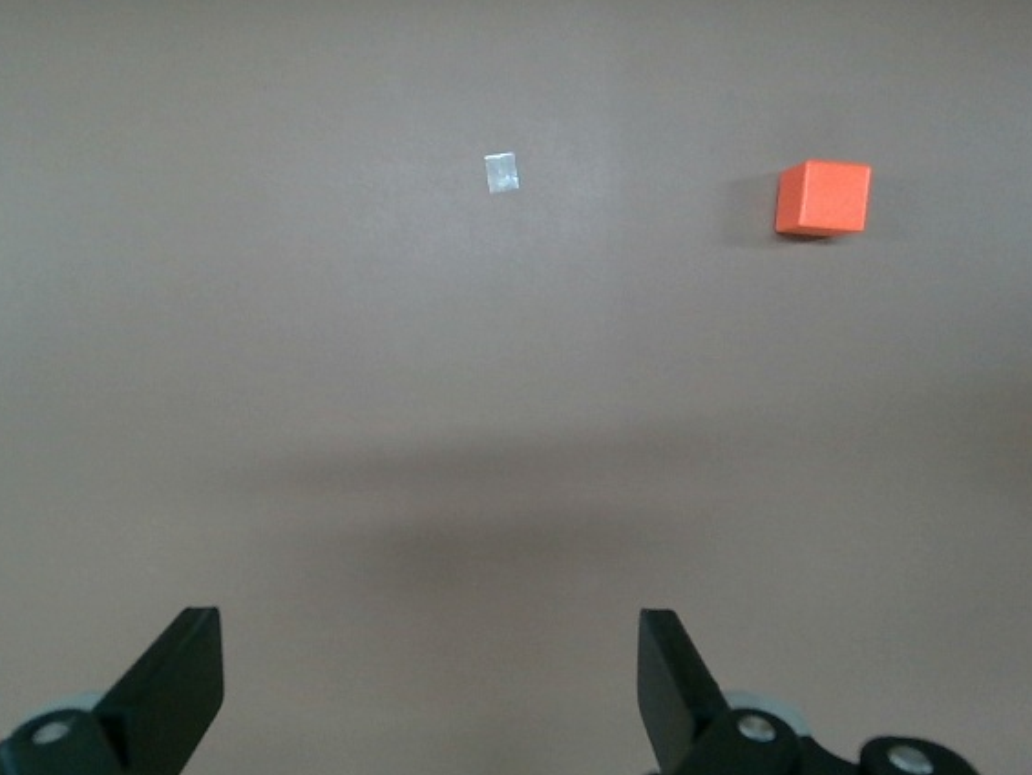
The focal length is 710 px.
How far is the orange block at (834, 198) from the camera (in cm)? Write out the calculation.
Actual size ≈ 6.3 cm
Edge pixels: (778, 195), (867, 201)
Apparent size = √((867 − 778)² + (201 − 195)²) = 89 px
Distance from the camera = focal length × actual size / apparent size = 710 × 6.3 / 89 = 50.3 cm
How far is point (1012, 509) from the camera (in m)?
0.587
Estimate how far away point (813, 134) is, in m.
0.560
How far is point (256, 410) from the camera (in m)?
0.589
